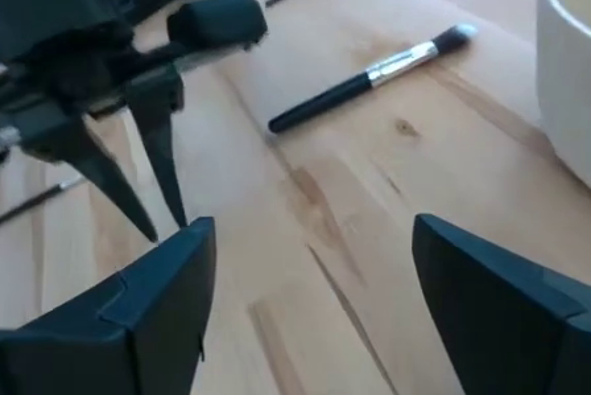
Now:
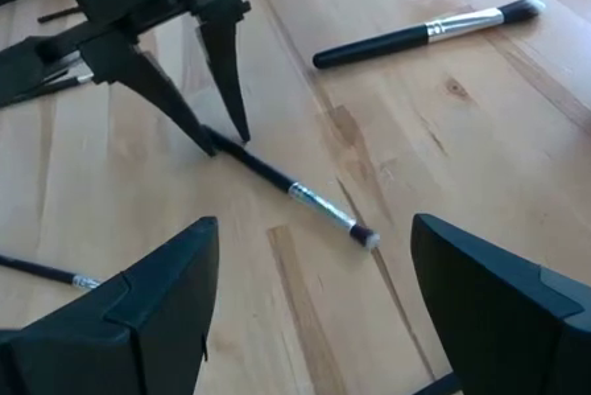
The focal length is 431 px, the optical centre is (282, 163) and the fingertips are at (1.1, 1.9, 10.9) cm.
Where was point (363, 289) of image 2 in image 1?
[343, 353]
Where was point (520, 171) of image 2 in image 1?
[475, 198]
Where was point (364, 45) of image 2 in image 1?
[315, 102]
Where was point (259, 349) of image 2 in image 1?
out of view
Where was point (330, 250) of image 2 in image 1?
[308, 317]
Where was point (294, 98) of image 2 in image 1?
[257, 168]
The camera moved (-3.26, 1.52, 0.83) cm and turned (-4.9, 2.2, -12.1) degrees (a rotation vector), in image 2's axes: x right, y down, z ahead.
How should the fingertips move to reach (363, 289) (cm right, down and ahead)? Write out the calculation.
Same point in image 1: (343, 353)
Lens distortion: small
With the camera's turn undone = (343, 353) rotated by (4.9, -2.2, 12.1) degrees = (289, 317)
Shift in x = 289 - 363 = -74 px
Pixels from centre = 289 - 282 = 7 px
Depth = (focal length × move right - pixels from centre × move ahead) / shift = (431 × (-3.26) - 7 × 0.83) / (-74) = (-1405.06 - 5.81) / (-74) = -1410.87 / (-74) = 19.1 cm
Right of the camera = (x - centre x) × depth / focal length = (363 - 282) × 19.1 / 431 = 3.6 cm
Down from the camera = (y - centre y) × depth / focal length = (289 - 163) × 19.1 / 431 = 5.6 cm
Offset = (right, down, depth) - fingertips = (3.6, 5.6, 19.1) - (1.1, 1.9, 10.9) = (2.5, 3.7, 8.2) cm
Would closing now pinch that exact spot? no
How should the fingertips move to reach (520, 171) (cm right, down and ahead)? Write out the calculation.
Same point in image 1: (475, 198)
Lens distortion: small
With the camera's turn undone = (475, 198) rotated by (4.9, -2.2, 12.1) degrees = (447, 198)
Shift in x = 447 - 520 = -73 px
Pixels from centre = 447 - 282 = 165 px
Depth = (focal length × move right - pixels from centre × move ahead) / shift = (431 × (-3.26) - 165 × 0.83) / (-73) = (-1405.06 - 136.95) / (-73) = -1542.01 / (-73) = 21.1 cm
Right of the camera = (x - centre x) × depth / focal length = (520 - 282) × 21.1 / 431 = 11.7 cm
Down from the camera = (y - centre y) × depth / focal length = (171 - 163) × 21.1 / 431 = 0.4 cm
Offset = (right, down, depth) - fingertips = (11.7, 0.4, 21.1) - (1.1, 1.9, 10.9) = (10.6, -1.5, 10.2) cm
Would closing now pinch that exact spot? no
